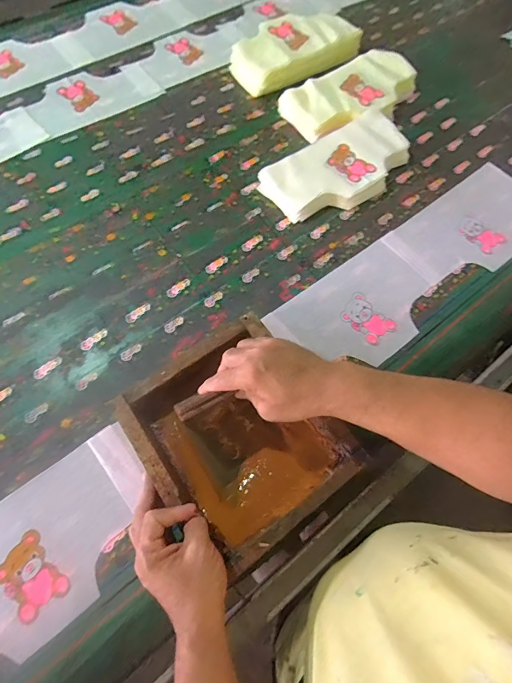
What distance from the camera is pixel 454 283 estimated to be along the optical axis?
0.66 metres

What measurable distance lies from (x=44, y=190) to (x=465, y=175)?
81.6 cm

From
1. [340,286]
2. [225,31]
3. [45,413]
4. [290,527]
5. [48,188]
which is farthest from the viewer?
[225,31]

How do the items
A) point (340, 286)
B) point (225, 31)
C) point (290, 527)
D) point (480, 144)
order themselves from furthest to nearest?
point (225, 31) → point (480, 144) → point (340, 286) → point (290, 527)

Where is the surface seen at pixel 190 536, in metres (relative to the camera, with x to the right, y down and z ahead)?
(-0.071, 0.210, 0.399)

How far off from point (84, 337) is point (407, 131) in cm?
78.4

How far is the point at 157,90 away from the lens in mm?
834

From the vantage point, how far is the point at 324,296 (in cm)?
61.7

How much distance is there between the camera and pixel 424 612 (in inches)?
11.45

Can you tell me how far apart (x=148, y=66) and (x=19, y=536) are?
37.59 inches

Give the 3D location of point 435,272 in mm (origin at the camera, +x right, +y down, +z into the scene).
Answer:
(313, -120, 662)

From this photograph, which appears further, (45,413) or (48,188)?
(48,188)

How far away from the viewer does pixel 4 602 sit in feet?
1.40

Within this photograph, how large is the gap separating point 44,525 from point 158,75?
0.92 meters

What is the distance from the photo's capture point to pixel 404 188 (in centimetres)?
73.4

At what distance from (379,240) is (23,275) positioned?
605 millimetres

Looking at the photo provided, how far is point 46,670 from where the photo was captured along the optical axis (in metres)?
0.41

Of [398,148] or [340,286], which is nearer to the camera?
[340,286]

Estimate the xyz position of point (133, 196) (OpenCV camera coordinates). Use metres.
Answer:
(-0.225, -0.264, 0.693)

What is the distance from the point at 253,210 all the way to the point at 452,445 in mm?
514

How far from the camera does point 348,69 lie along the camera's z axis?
80.5 centimetres

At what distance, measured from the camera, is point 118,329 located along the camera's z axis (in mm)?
580
